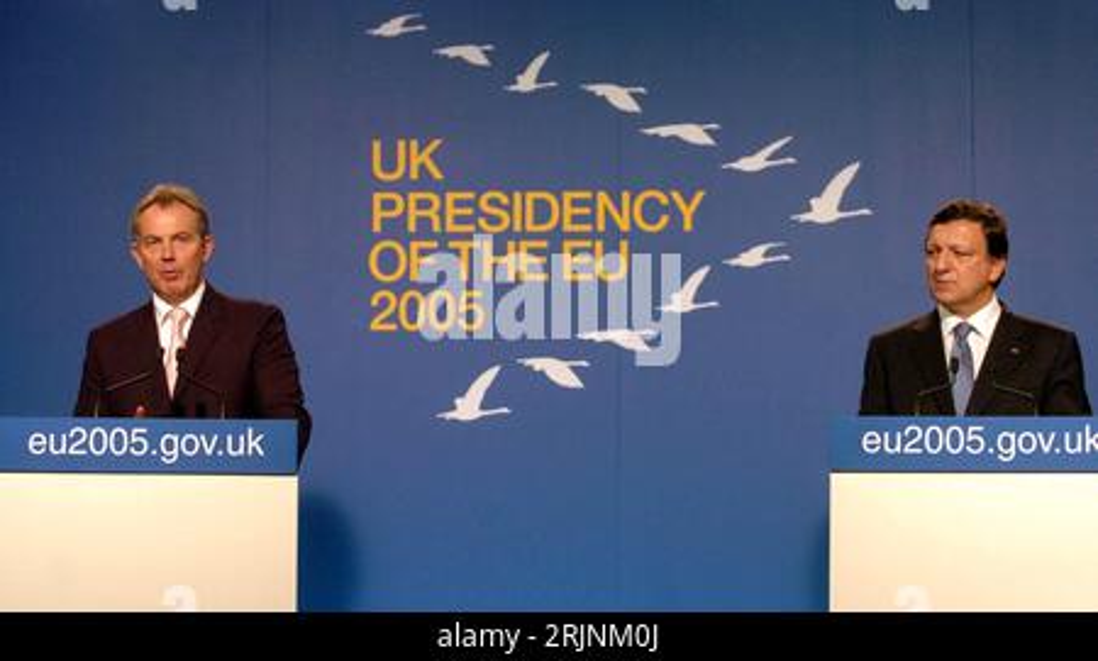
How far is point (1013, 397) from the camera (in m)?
10.461
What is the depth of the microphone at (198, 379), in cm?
1089.1
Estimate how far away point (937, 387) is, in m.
10.625
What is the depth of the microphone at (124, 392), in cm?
1088.3
